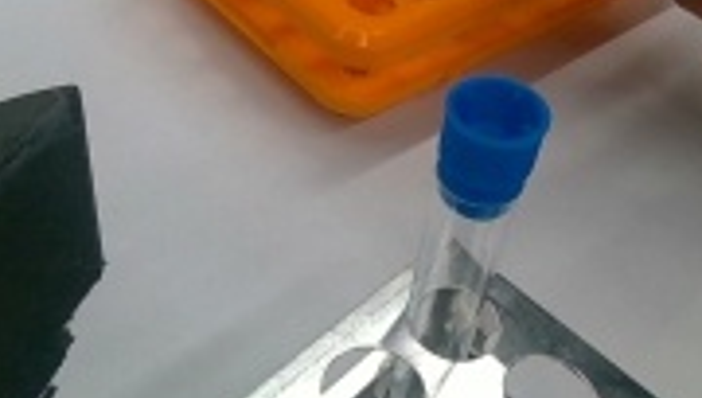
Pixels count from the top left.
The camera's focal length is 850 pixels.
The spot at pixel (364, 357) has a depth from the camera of 158 mm.
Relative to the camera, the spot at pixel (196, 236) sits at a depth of 265 mm.
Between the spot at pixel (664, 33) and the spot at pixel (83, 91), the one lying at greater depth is the spot at pixel (664, 33).
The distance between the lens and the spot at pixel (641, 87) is 361 mm.
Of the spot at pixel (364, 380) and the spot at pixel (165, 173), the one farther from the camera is the spot at pixel (165, 173).
